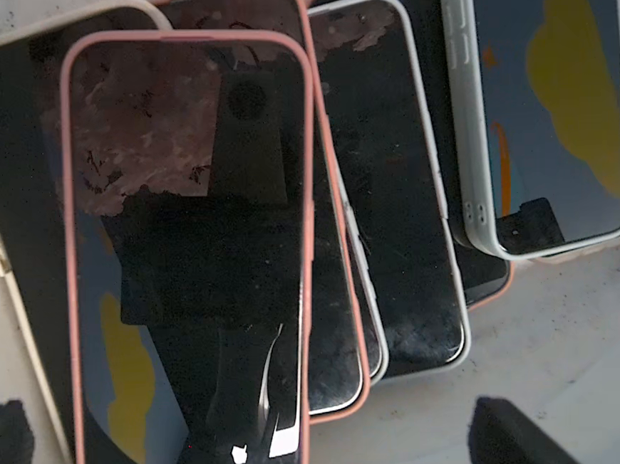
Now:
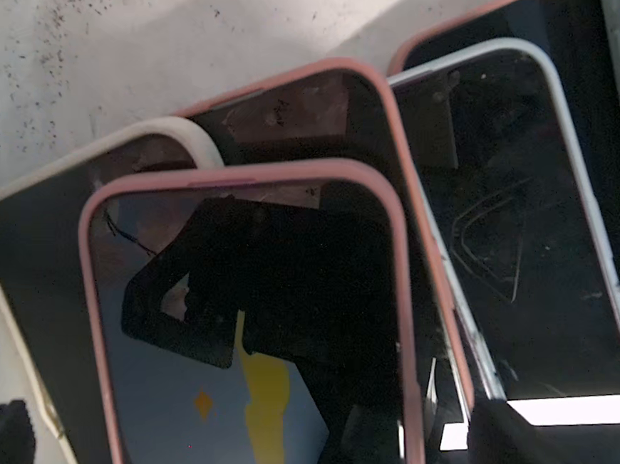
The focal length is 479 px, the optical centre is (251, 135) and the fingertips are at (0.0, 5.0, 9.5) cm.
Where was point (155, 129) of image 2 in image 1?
[128, 2]
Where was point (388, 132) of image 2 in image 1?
[302, 30]
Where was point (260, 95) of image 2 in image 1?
out of view
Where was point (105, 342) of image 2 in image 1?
[72, 154]
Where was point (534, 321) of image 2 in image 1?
[385, 197]
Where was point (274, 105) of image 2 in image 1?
[218, 7]
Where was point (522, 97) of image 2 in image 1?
[387, 34]
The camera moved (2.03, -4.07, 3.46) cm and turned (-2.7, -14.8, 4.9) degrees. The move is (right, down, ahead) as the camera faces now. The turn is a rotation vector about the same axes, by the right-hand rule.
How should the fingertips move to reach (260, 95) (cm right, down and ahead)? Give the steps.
In image 1: out of view, so can't triangulate
Depth by eye ≈ 12.4 cm
Right of the camera = (x − centre x) × depth / focal length = (260 − 251) × 12.4 / 479 = 0.2 cm
Down from the camera = (y − centre y) × depth / focal length = (95 − 135) × 12.4 / 479 = -1.0 cm
Offset = (right, down, depth) − fingertips = (0.2, -1.0, 12.4) − (0.0, 5.0, 9.5) = (0.2, -6.0, 2.9) cm
If I closed now, would that point be between the fingertips? no
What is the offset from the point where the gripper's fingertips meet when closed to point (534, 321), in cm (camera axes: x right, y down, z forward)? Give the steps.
In image 1: (385, 197)
Lens distortion: small
Corrected for the turn = (385, 197) rotated by (2.7, 14.8, -4.9) degrees = (536, 161)
Disparity in y = 161 − 321 = -160 px
Pixels from centre = 161 − 135 = 26 px
Depth = (focal length × move down − pixels from centre × move ahead) / disparity = (479 × (-4.07) − 26 × 3.46) / (-160) = (-1949.53 − 89.96) / (-160) = -2039.49 / (-160) = 12.7 cm
Right of the camera ≈ 7.5 cm
Down from the camera ≈ 4.6 cm
Offset = (right, down, depth) − fingertips = (7.5, 4.6, 12.7) − (0.0, 5.0, 9.5) = (7.5, -0.4, 3.2) cm
If I closed now, would that point be between the fingertips? no
